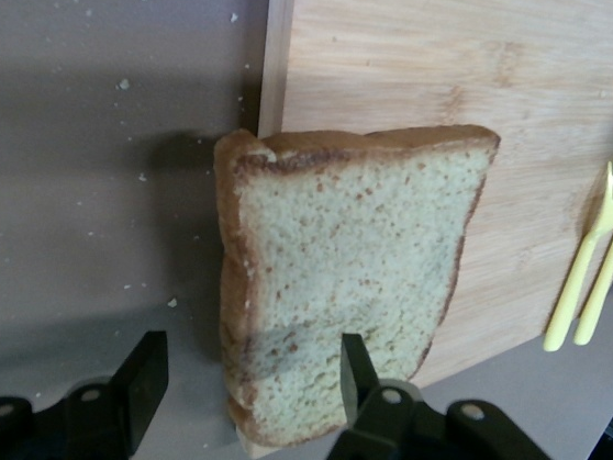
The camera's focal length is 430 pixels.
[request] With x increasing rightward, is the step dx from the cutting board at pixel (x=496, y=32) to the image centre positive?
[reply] no
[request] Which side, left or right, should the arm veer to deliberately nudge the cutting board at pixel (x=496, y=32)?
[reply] right
